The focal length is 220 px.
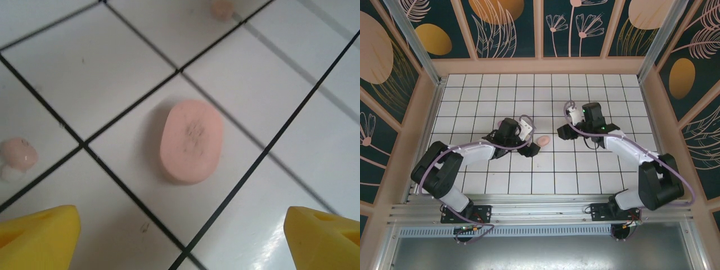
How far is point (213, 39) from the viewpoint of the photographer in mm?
215

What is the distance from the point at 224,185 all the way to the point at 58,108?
13.4 cm

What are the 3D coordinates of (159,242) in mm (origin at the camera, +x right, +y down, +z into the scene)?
(-13, 68, 143)

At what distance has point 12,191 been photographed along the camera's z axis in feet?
0.447

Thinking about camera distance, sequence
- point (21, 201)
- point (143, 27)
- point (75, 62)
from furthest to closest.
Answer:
point (143, 27)
point (75, 62)
point (21, 201)

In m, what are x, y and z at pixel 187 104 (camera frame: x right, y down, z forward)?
(0.006, -0.023, 0.160)

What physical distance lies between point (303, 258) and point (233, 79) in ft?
0.516

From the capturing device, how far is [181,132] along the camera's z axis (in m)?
0.149

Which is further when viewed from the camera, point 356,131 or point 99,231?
point 356,131

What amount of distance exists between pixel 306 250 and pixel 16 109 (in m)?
0.185

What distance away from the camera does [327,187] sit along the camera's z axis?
0.182 meters

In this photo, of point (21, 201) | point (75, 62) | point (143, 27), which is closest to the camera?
point (21, 201)

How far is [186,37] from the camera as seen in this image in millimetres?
209

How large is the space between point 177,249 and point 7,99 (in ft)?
0.514

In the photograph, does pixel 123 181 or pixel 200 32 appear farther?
pixel 200 32

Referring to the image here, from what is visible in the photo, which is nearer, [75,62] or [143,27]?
[75,62]

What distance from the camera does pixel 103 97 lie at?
171 mm

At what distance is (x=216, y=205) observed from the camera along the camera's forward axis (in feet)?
0.520

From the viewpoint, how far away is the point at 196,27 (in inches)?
8.51

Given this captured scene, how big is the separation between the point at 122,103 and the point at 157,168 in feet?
0.188

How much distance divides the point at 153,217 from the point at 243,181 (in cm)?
7.2

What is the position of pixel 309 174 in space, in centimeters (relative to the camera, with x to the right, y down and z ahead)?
(10.8, 3.2, 18.2)

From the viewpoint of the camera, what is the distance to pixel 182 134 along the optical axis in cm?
14.9
